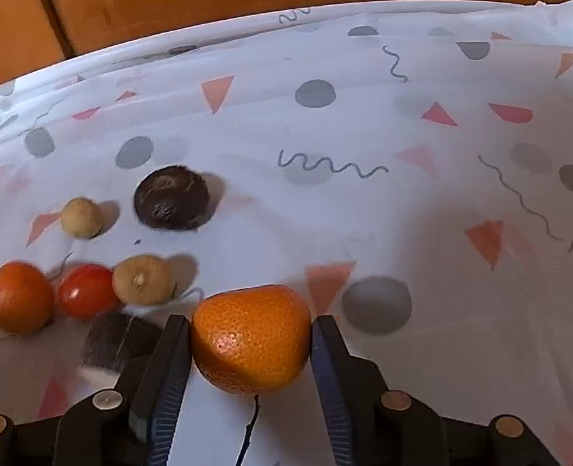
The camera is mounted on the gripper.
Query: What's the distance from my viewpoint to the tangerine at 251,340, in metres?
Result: About 0.107 m.
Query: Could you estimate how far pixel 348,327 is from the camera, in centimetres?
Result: About 15.9 cm.
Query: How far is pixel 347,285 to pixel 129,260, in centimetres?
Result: About 10.0 cm.
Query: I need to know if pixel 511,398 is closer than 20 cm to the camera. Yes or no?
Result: Yes.
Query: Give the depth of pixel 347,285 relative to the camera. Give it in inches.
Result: About 6.8 in.
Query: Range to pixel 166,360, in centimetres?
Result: About 9.0 cm.
